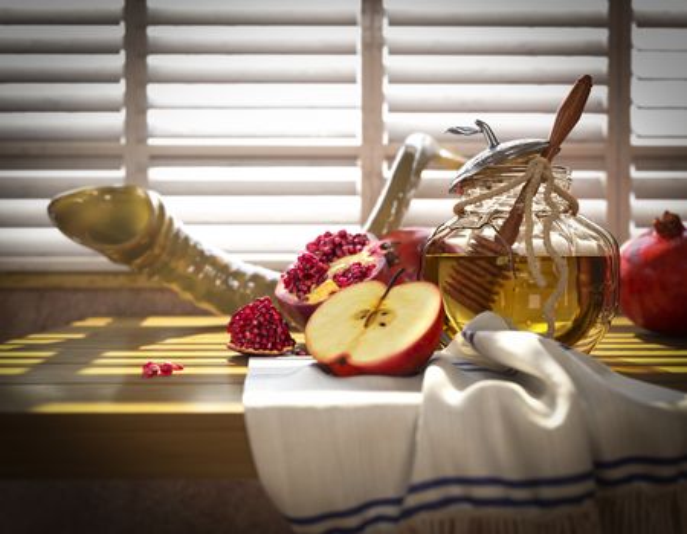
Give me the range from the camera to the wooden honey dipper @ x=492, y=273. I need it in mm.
587 millimeters
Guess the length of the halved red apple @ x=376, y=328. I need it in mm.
75 millimeters
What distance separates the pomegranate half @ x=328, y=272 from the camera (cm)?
68.7 centimeters
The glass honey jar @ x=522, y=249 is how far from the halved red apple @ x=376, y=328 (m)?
0.097 meters
